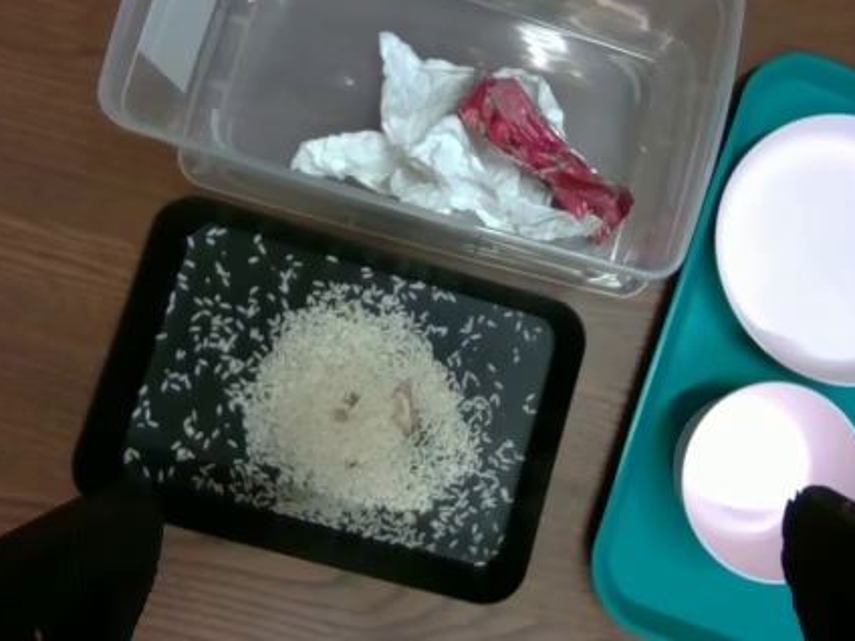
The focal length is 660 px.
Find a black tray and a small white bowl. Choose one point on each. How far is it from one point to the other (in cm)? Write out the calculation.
Black tray: at (198, 510), depth: about 40.7 cm
Small white bowl: at (771, 442), depth: about 44.6 cm
Gap in the image plane: about 37.6 cm
Depth gap = 44.6 - 40.7 = 3.9 cm
Distance = sqrt(gap in the image plane^2 + depth gap^2) = sqrt(37.6^2 + 3.9^2) = 37.8 cm
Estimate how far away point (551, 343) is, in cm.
43.9
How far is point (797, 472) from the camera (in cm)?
44.6
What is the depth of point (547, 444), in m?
0.43
